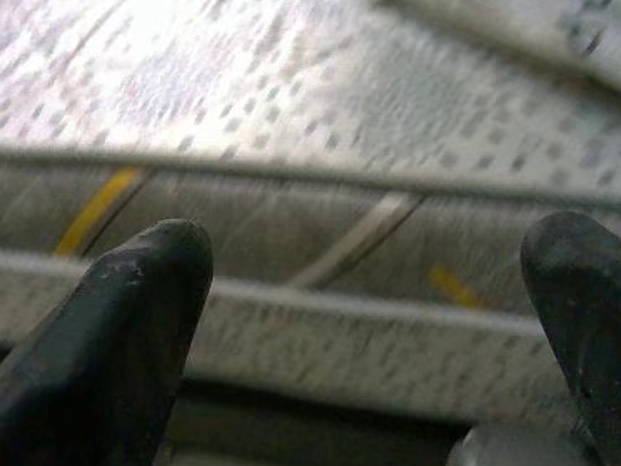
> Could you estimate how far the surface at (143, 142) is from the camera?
I'd estimate 28.2 cm.
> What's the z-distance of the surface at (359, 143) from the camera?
Somewhere near 26.0 cm.
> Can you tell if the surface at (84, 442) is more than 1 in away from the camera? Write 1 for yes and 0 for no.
1
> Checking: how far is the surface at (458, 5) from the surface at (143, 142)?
Estimated: 19.5 cm.
